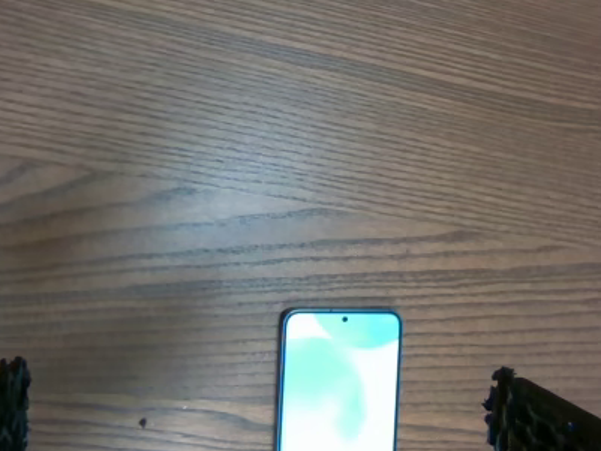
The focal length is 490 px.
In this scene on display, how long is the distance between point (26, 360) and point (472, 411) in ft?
0.904

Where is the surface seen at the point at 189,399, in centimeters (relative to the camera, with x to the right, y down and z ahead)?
(-6.3, 9.8, 27.1)

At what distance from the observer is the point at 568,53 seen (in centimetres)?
35.2

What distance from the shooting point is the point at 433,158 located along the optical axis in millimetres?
319

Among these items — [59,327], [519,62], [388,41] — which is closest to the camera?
[59,327]

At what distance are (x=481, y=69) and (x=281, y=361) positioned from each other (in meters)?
0.229

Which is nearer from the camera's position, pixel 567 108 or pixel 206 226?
pixel 206 226

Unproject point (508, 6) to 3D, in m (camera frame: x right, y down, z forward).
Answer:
(0.139, -0.147, 0.336)

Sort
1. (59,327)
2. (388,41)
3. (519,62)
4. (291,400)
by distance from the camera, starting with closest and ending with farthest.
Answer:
(59,327), (291,400), (388,41), (519,62)

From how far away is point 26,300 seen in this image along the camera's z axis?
243mm

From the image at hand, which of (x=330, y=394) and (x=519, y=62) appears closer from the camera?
(x=330, y=394)

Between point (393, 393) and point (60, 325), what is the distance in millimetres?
196

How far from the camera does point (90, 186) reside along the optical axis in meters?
0.254

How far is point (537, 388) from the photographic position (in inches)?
3.47

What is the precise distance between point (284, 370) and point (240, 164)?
12.2 cm

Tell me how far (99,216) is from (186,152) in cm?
5.9

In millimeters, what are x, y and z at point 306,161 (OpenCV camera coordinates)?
(3, -38, 292)

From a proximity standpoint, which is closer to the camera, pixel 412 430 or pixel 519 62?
pixel 412 430

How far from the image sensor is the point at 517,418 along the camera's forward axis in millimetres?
91

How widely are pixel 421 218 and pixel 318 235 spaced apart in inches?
2.77

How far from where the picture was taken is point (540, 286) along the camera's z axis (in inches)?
13.60

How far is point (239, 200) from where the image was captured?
0.279 metres

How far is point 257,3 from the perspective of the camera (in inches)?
11.10
